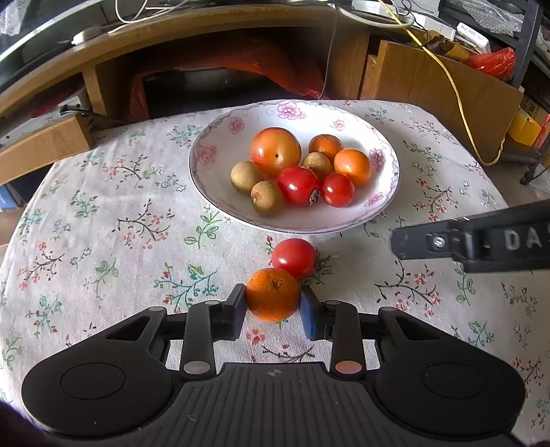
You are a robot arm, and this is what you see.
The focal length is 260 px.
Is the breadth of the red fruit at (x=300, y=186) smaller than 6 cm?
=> Yes.
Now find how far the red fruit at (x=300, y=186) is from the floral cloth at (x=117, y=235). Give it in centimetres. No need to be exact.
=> Around 16 cm.
